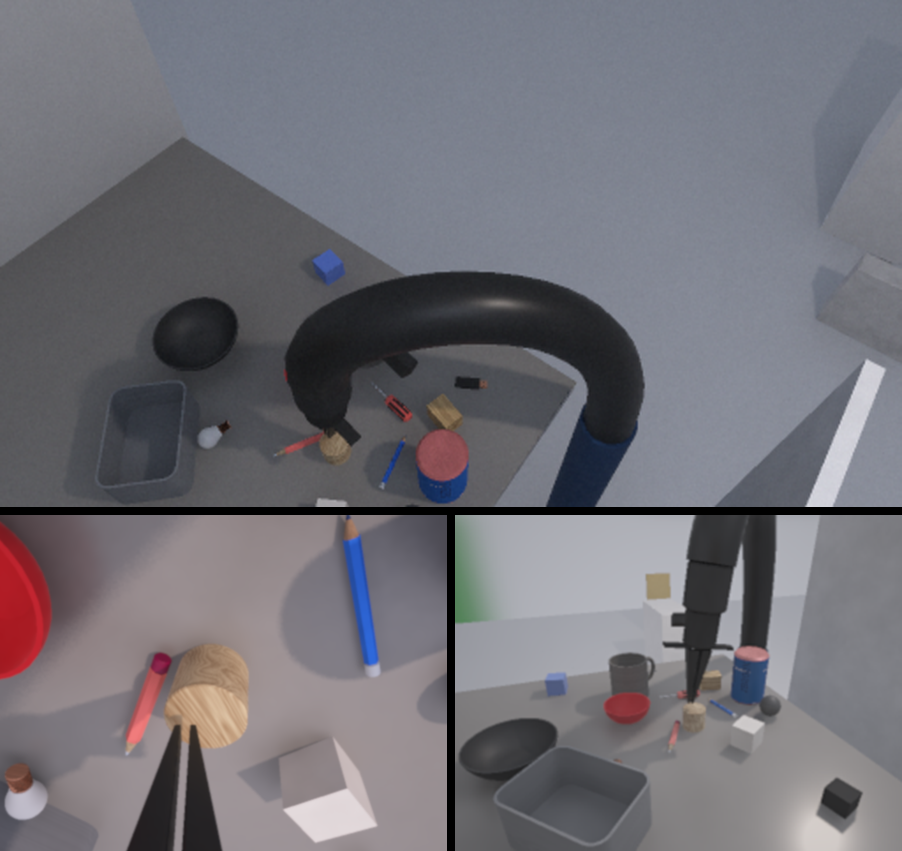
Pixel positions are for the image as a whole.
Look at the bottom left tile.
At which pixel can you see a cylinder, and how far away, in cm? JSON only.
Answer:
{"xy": [209, 696], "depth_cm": 15.7}

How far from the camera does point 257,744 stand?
232mm

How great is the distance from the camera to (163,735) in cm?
23.4

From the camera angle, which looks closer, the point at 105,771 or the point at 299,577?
the point at 299,577

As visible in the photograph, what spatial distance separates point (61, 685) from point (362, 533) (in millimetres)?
197

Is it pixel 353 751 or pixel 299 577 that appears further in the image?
pixel 353 751

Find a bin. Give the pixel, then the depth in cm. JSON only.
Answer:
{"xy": [8, 835], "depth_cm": 26.3}

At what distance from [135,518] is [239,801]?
0.722 feet

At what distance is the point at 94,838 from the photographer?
0.31 m

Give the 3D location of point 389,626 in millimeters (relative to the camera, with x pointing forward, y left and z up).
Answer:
(174, -87, 30)

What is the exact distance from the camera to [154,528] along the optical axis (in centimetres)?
15.3

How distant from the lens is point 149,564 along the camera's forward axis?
16.3 centimetres

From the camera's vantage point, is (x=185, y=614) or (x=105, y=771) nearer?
(x=185, y=614)

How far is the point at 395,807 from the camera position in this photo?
0.851 ft

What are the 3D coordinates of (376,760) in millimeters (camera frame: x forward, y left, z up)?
(232, -106, -53)

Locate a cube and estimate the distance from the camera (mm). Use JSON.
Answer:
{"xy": [324, 791], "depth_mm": 196}

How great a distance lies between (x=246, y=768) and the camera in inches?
9.74

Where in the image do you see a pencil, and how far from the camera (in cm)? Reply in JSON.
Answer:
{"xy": [147, 698], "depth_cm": 20.2}

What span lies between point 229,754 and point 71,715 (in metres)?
0.12

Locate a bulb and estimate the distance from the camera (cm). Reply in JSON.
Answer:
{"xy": [23, 793], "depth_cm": 25.2}

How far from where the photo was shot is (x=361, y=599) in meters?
0.16

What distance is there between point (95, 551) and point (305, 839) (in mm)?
281
